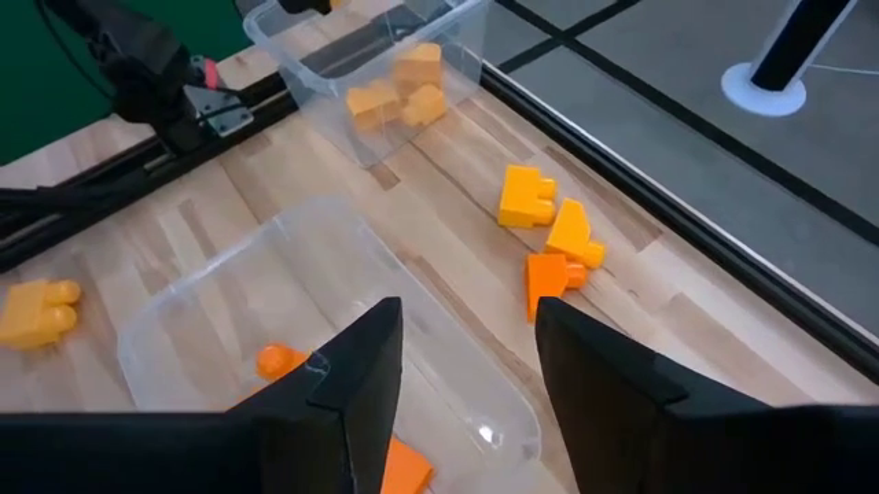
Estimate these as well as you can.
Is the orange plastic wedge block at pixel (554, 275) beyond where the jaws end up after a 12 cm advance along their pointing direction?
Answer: yes
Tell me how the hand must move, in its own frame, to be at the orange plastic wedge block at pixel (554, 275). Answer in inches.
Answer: 4.0 to the right / 4.9 down / 11.8 forward
